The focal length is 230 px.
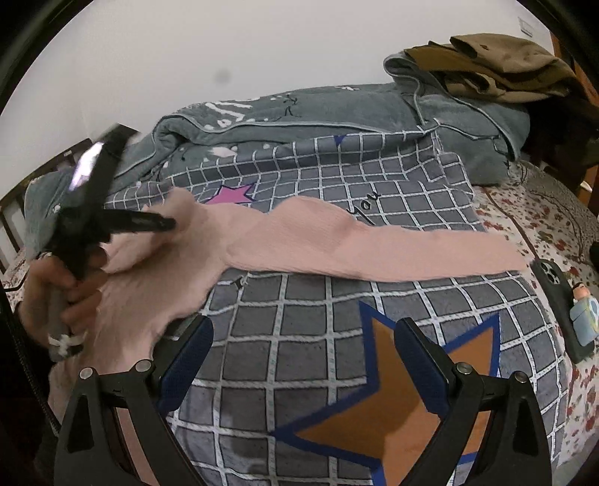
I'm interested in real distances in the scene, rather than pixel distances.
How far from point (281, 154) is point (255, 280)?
0.293 metres

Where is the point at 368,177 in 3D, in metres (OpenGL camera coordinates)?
(0.126, 0.152, -0.423)

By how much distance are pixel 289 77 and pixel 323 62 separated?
5.12 inches

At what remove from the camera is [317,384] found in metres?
0.139

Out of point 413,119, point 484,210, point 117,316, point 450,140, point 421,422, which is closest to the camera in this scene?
point 421,422

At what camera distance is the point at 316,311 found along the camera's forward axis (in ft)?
0.621

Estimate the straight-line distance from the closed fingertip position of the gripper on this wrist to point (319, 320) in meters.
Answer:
0.056

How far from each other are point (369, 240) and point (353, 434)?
0.642ft

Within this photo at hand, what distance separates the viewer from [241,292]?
0.218 m

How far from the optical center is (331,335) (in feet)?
0.550

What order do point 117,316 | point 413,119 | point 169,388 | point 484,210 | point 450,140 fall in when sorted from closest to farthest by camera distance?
point 169,388, point 117,316, point 484,210, point 450,140, point 413,119

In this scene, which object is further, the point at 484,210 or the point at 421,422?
the point at 484,210

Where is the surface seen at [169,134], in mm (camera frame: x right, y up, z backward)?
(-350, 312, -465)

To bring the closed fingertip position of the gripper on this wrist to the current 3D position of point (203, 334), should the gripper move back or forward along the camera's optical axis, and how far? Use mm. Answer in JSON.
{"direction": "back", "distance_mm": 32}

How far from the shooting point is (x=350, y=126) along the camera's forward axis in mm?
403

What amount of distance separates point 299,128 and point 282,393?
0.462m

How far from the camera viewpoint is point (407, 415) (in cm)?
10.9

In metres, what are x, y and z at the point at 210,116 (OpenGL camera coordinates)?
(-0.260, 0.385, -0.520)

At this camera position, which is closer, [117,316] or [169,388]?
[169,388]

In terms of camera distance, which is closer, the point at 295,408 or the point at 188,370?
the point at 188,370

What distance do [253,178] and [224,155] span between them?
0.091m

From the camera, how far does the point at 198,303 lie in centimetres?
21.4

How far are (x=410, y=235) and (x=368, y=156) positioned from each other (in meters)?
0.236

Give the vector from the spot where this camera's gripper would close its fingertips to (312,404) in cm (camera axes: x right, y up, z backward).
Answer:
(0.4, -6.3, -0.1)

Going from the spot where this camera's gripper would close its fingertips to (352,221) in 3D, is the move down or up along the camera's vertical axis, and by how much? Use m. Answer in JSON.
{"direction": "up", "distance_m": 0.074}

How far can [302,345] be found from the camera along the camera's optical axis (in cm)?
16.4

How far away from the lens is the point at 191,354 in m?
0.084
